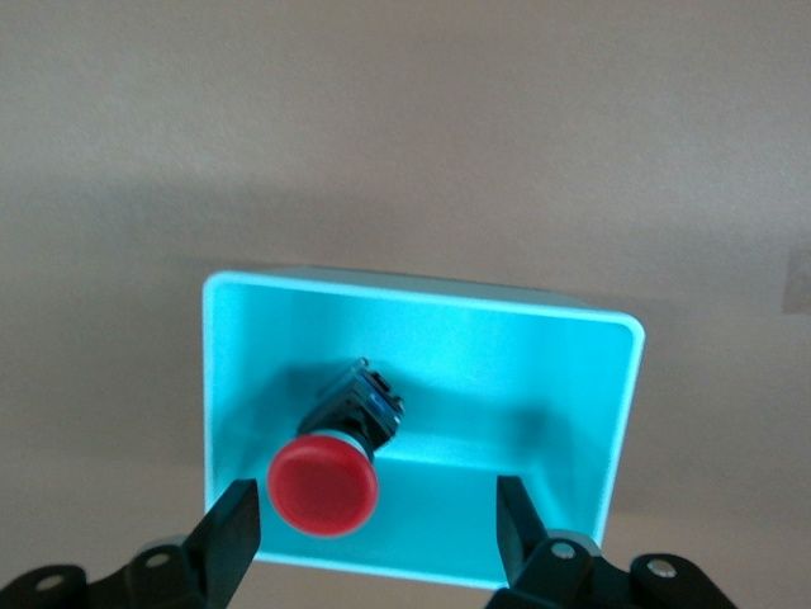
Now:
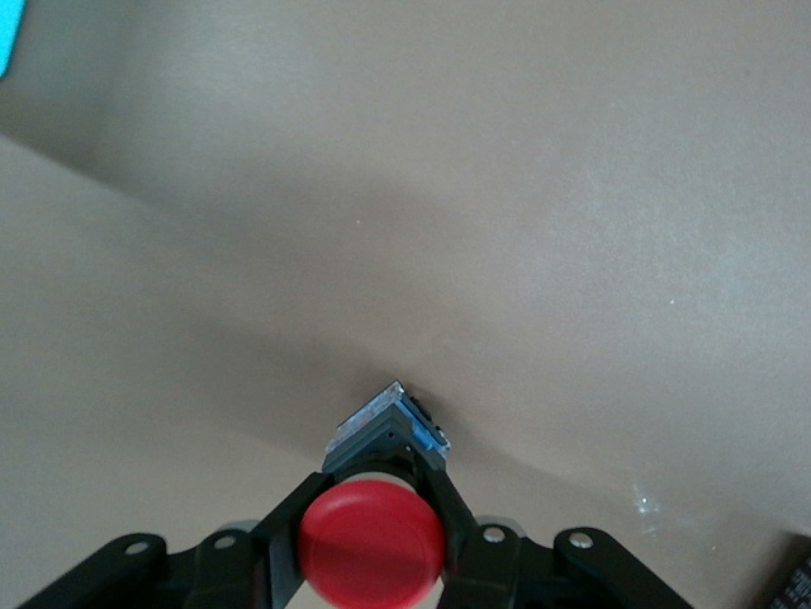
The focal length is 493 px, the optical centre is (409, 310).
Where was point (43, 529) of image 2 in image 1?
out of view
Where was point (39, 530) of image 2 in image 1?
out of view
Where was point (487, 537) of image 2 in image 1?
on the gripper
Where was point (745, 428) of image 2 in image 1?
out of view
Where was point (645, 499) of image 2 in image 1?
out of view
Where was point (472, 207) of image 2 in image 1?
out of view
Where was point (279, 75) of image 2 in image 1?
[752, 404]
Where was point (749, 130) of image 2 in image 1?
out of view
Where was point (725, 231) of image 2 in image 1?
out of view
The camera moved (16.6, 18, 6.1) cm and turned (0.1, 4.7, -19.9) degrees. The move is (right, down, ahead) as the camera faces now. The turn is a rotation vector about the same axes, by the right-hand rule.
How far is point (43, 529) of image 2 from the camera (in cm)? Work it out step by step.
Same point in image 1: out of view, so can't triangulate
Depth by eye ~ 22.5 cm
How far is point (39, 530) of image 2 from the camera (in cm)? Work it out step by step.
Same point in image 1: out of view, so can't triangulate
Depth by eye ~ 22.5 cm
